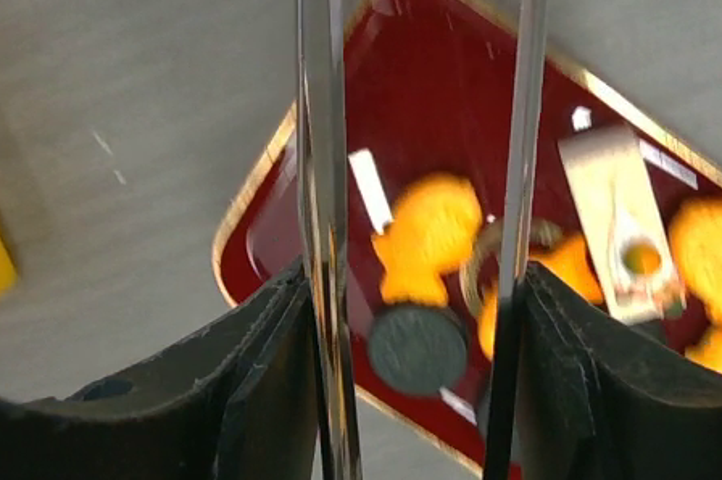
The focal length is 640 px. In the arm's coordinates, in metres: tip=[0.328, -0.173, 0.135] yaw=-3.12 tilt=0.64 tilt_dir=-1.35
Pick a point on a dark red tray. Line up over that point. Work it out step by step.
Dark red tray: pixel (427, 52)
Spot straight below the gripper: (465, 169)
Offset right in the picture ≈ -0.015 m
Offset up in the picture ≈ 0.046 m
Picture right, in the arm's axes = (cos(yaw), sin(yaw)) = (cos(-3.12), sin(-3.12)) = (-1.000, -0.022)
Picture up, in the arm's axes = (-sin(yaw), cos(yaw)) = (0.022, -1.000)
Move = offset right × picture right + offset up × picture up = -0.015 × (-1.000, -0.022) + 0.046 × (0.022, -1.000) = (0.016, -0.046) m
Target = tip + move = (0.328, -0.173) + (0.016, -0.046) = (0.344, -0.219) m
Distance to move = √(0.016² + (-0.046)²) = 0.049 m
Lined up before moving (within 0.02 m)? 0.049 ≥ 0.02, so no
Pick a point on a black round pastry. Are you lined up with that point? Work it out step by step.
Black round pastry: pixel (418, 343)
Spot straight below the gripper: (465, 169)
Offset right in the picture ≈ -0.018 m
Offset up in the picture ≈ -0.077 m
Picture right, in the arm's axes = (cos(yaw), sin(yaw)) = (cos(-3.12), sin(-3.12)) = (-1.000, -0.022)
Picture up, in the arm's axes = (-sin(yaw), cos(yaw)) = (0.022, -1.000)
Move = offset right × picture right + offset up × picture up = -0.018 × (-1.000, -0.022) + (-0.077) × (0.022, -1.000) = (0.016, 0.077) m
Target = tip + move = (0.328, -0.173) + (0.016, 0.077) = (0.344, -0.096) m
Distance to move = √(0.016² + 0.077²) = 0.079 m
Lined up (within 0.02 m)? 0.079 ≥ 0.02, so no
